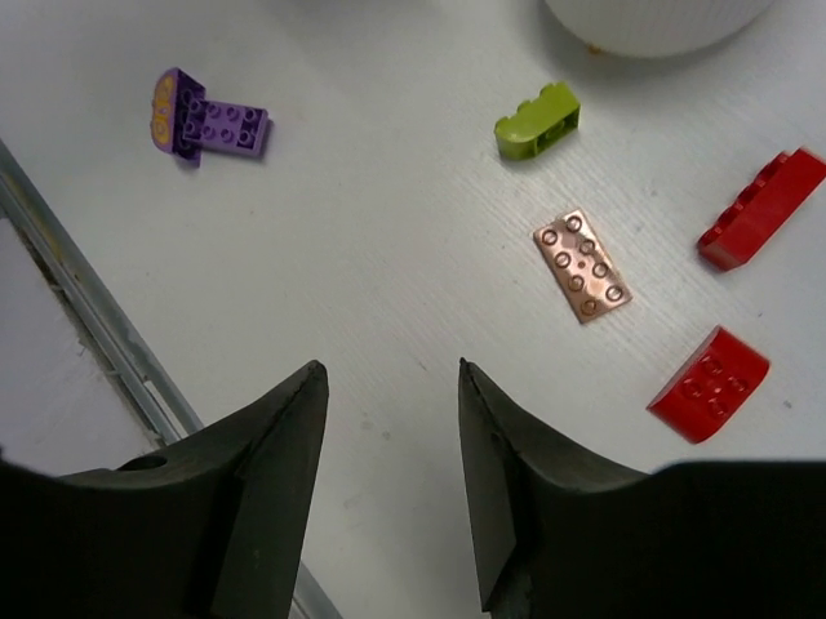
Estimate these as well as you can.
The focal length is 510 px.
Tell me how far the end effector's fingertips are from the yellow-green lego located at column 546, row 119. 21.0 cm
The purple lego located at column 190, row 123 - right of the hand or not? No
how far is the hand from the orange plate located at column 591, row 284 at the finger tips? 19.2 cm
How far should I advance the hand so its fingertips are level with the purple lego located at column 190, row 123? 25.8 cm
